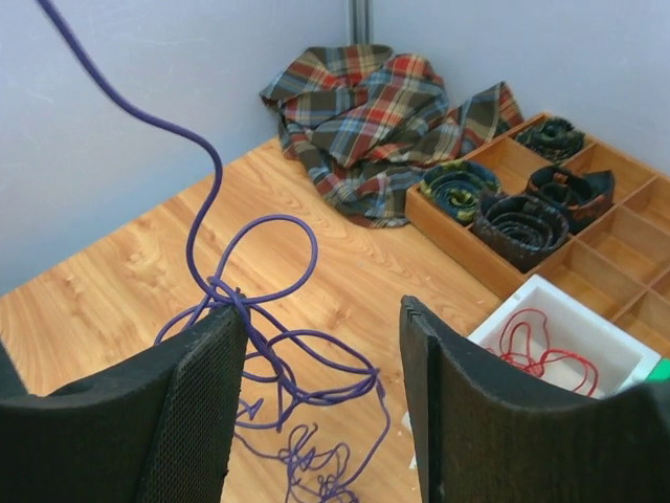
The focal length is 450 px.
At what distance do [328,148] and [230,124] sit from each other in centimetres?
18.4

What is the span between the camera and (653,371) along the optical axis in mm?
355

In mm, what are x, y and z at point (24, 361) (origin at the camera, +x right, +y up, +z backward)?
(-339, -119, -493)

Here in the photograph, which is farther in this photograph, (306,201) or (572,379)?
(306,201)

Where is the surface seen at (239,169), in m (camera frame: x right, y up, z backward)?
(-0.145, 0.125, -0.685)

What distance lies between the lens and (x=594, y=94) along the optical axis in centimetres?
56.8

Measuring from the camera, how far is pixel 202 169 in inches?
28.45

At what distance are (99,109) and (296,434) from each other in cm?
46.1

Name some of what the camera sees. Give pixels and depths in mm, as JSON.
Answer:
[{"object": "white tray", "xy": [600, 337], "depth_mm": 388}]

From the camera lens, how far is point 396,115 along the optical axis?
64.4 centimetres

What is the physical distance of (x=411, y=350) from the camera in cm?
12.1

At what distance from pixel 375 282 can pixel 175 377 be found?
17.80 inches

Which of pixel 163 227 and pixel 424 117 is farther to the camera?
pixel 424 117

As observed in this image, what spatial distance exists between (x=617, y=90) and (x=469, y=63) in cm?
21.5

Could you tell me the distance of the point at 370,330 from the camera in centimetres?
48.7

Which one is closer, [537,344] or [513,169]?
[537,344]

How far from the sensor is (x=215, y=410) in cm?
10.9

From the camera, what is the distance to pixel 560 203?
530mm
